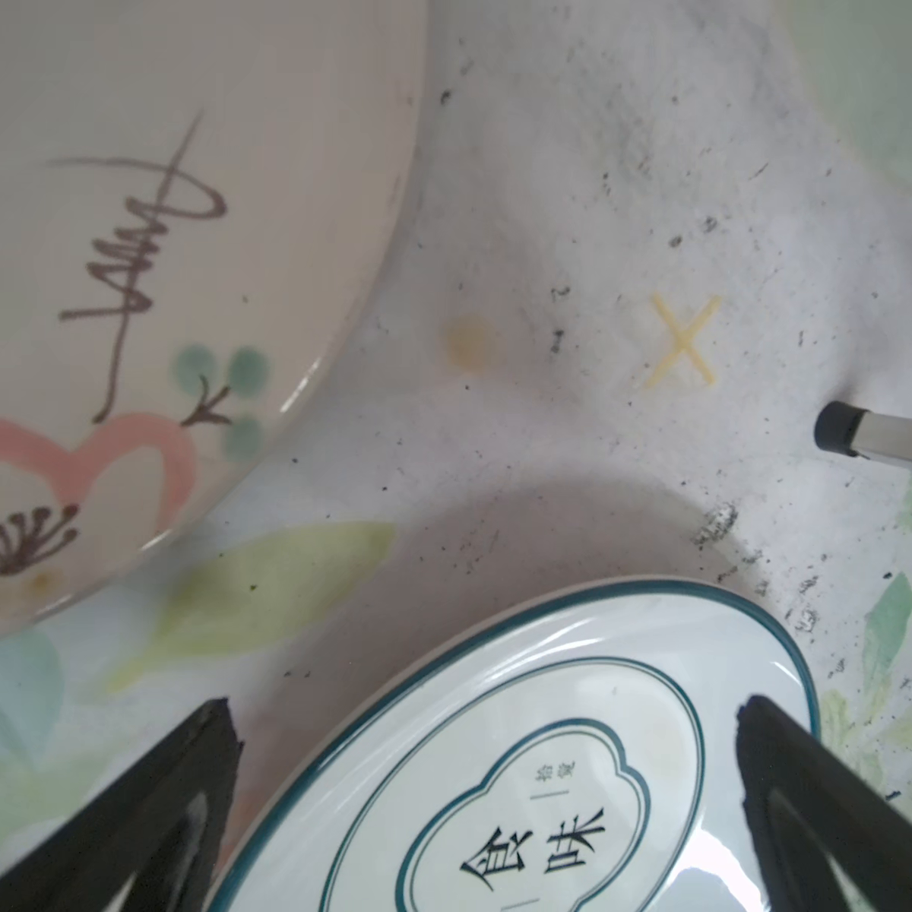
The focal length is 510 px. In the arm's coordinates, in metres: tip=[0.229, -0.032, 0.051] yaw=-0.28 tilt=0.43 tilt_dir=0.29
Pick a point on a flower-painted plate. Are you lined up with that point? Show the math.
Flower-painted plate: at (15, 355)
Going straight down, the gripper lands at: (426, 611)
Gap right in the picture ≈ -0.070 m
Gap up in the picture ≈ 0.063 m
Picture right, in the arm's axes = (cos(yaw), sin(yaw)) = (cos(-0.28), sin(-0.28)) = (0.961, -0.276)
Picture up, in the arm's axes = (-sin(yaw), cos(yaw)) = (0.276, 0.961)
Move = gap right * picture right + gap up * picture up = -0.070 * (0.961, -0.276) + 0.063 * (0.276, 0.961) = (-0.050, 0.080) m
New position = tip + move = (0.229, -0.032) + (-0.050, 0.080) = (0.179, 0.048) m
Length of the move = sqrt((-0.050)^2 + 0.080^2) = 0.094 m
Lined up (within 0.02 m)? 0.094 >= 0.02, so no
